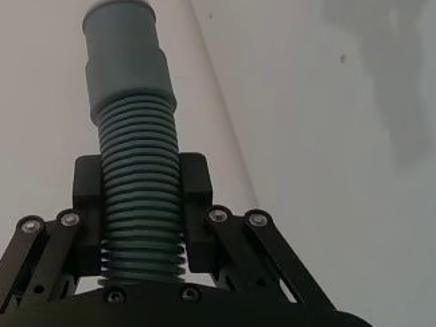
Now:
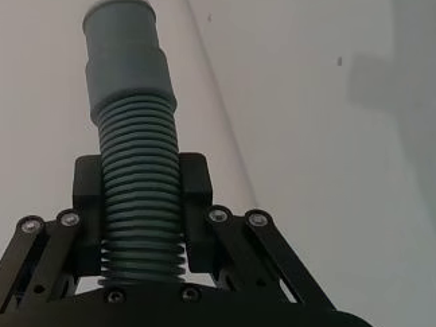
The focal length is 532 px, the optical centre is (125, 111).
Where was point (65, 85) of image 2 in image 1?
[65, 83]
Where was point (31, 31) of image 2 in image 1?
[32, 28]
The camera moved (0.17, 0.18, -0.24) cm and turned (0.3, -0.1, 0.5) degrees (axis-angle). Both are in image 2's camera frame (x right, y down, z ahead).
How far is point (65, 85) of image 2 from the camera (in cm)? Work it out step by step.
Match in image 1: (65, 83)
Lens distortion: small
With the camera's turn undone = (65, 83) rotated by (-0.3, 0.1, -0.5) degrees = (66, 86)
Shift in x = 66 - 65 = 1 px, too small to triangulate
Depth ≈ 57.3 cm
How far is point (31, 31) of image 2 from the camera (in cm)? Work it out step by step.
Match in image 1: (32, 28)
Lens distortion: small
With the camera's turn undone = (32, 28) rotated by (-0.3, 0.1, -0.5) degrees = (32, 32)
Shift in x = 32 - 31 = 1 px, too small to triangulate
Depth ≈ 59.6 cm
